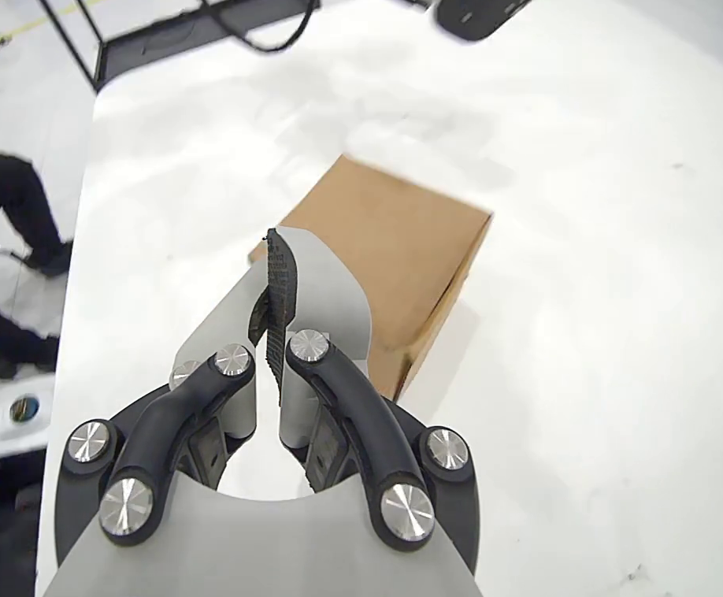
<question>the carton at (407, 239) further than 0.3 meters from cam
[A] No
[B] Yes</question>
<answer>[A] No</answer>
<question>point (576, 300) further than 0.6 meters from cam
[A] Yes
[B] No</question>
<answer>[B] No</answer>
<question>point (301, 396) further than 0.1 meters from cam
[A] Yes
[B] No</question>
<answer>[B] No</answer>
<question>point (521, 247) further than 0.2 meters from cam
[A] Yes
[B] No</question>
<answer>[A] Yes</answer>
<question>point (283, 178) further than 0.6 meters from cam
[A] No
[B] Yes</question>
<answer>[A] No</answer>
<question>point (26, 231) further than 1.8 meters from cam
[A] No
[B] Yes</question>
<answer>[A] No</answer>
